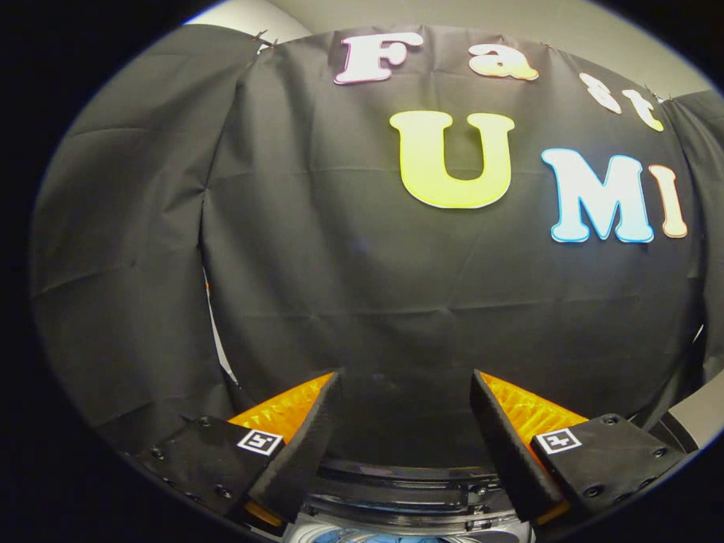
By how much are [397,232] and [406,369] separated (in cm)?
40.6

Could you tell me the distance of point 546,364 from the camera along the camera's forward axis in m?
0.545

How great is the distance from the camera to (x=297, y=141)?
0.587 metres

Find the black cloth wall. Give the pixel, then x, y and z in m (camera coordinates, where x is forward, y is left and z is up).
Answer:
(405, 298), at (0.619, -0.104, -0.076)

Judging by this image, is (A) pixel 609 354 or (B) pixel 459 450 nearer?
(A) pixel 609 354

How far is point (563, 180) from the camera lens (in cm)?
48.8

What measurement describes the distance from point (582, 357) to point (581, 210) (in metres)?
0.485

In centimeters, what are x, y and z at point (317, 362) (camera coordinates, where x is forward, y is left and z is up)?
(63.9, 12.5, -26.9)

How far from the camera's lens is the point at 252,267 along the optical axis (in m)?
0.602

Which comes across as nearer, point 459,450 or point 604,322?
point 604,322

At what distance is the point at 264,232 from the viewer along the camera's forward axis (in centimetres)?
59.9

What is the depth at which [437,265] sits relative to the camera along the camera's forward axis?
0.605 m

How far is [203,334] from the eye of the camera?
0.527 metres

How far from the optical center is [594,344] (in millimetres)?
488

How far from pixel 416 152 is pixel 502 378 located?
0.732 m

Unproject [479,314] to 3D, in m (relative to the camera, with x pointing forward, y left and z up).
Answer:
(0.592, -0.290, -0.125)

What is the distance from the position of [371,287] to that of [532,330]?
440mm

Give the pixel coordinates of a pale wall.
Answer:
(500, 12)
